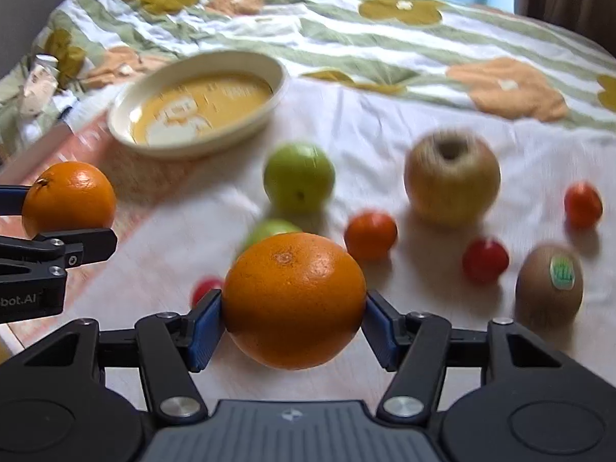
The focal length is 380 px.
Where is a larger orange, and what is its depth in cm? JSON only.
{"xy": [295, 290], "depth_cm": 11.3}
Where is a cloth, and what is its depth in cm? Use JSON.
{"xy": [185, 217], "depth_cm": 30.6}
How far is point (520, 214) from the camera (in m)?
0.268
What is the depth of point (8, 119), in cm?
87.8
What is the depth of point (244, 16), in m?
1.129
